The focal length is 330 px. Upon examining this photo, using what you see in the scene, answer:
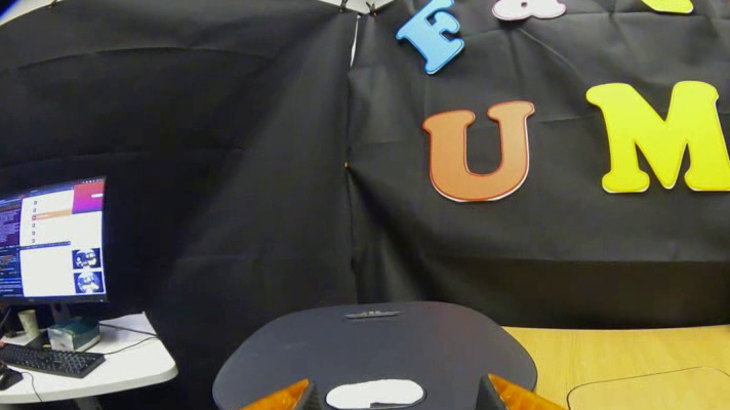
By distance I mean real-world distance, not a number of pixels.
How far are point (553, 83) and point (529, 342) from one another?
0.674 m

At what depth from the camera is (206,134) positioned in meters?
0.843

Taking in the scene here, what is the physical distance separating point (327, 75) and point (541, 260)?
940 millimetres

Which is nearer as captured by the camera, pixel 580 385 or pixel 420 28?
pixel 580 385

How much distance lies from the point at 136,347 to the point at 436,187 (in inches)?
33.74

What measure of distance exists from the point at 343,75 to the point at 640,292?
3.785 ft

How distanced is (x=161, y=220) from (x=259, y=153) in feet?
1.187

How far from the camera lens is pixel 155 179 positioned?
766 mm

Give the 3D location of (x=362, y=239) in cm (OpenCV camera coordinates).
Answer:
(-0.8, 11.5, 95.5)

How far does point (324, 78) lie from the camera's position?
41.27 inches

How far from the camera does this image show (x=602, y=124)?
1.804 ft

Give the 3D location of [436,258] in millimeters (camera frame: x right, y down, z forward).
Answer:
(178, 152, 787)

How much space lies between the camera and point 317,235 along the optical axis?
0.966m

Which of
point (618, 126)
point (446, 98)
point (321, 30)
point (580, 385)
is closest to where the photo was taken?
point (580, 385)

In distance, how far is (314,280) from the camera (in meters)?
0.937

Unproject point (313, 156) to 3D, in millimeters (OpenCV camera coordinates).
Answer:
(-163, -176, 1005)

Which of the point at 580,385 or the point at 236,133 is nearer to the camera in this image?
the point at 580,385

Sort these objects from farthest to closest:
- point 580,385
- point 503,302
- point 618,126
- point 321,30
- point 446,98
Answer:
point 321,30 > point 446,98 > point 503,302 > point 618,126 > point 580,385

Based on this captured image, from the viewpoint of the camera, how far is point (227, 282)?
2.829 feet

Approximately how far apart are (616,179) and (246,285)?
0.993 meters

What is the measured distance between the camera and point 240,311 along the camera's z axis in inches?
33.99

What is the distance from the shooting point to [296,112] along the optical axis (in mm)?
992

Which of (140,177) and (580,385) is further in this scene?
(140,177)
